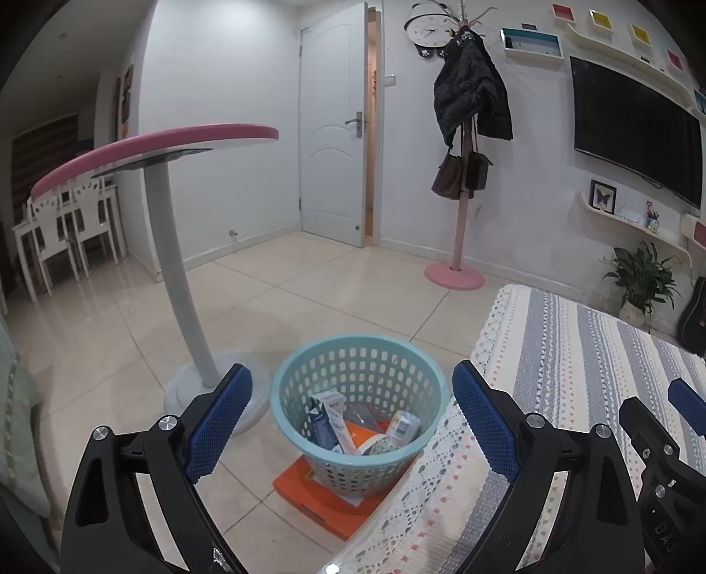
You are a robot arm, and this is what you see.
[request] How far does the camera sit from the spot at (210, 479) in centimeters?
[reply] 47.7
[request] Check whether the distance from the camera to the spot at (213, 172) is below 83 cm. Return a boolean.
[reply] False
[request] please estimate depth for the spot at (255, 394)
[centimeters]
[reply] 72.6
